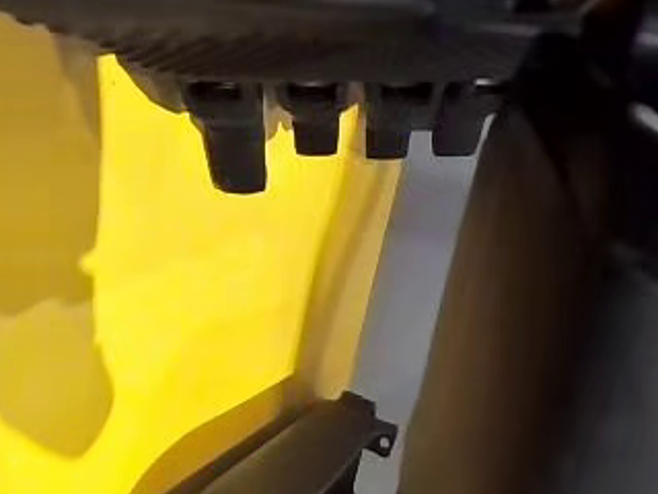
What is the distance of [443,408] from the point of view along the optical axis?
0.07m

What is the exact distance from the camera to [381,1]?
58mm

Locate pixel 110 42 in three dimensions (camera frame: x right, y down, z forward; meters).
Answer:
(-0.026, -0.024, 0.071)

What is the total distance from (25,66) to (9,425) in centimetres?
7.9

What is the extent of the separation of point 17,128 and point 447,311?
95 mm

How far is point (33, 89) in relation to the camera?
0.12m

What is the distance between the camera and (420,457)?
0.08 m

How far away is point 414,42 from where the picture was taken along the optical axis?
0.221ft

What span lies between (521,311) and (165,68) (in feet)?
0.18

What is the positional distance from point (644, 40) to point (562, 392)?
3.0cm

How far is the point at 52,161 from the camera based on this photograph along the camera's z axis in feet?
0.44

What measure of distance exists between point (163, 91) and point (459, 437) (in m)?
0.07

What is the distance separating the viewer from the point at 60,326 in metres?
0.15

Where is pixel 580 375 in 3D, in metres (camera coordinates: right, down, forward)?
(0.021, 0.010, 0.050)

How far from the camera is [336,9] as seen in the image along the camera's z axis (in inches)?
2.34

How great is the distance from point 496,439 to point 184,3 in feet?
0.17

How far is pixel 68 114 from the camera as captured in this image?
5.32 inches

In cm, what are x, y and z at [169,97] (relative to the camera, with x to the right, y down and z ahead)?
(-2.8, -2.6, 10.7)
